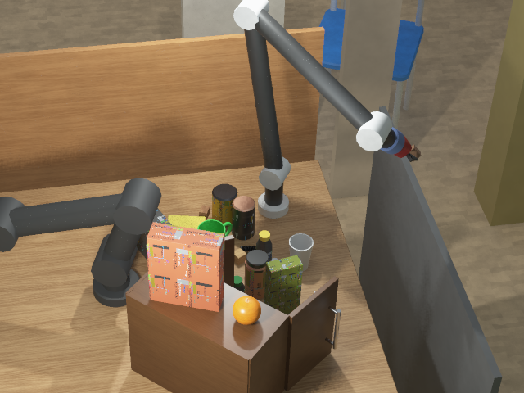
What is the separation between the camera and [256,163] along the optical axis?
3.666 m

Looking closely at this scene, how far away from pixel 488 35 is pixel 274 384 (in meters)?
3.384

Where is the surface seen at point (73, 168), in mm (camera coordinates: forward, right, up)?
(3539, -580, 87)

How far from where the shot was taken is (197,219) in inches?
131.75

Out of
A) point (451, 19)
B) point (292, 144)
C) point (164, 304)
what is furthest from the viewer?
point (451, 19)

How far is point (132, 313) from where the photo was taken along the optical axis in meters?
2.803

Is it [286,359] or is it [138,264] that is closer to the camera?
[286,359]

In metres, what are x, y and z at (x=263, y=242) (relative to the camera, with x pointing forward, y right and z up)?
(3.155, 0.003, -0.127)

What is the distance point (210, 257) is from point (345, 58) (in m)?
1.910

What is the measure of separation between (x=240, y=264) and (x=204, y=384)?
20.78 inches

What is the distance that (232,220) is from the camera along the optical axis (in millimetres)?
3292

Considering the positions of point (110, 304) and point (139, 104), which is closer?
point (110, 304)

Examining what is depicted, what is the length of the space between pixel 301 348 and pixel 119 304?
55.1 centimetres

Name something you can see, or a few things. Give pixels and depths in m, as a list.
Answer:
- jar (255, 273): 3.081 m

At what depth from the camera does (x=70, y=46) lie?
5.611 meters

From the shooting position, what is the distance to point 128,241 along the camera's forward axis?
297.6 centimetres

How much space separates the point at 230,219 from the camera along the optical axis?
334.5 centimetres

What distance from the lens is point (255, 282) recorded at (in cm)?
310.3
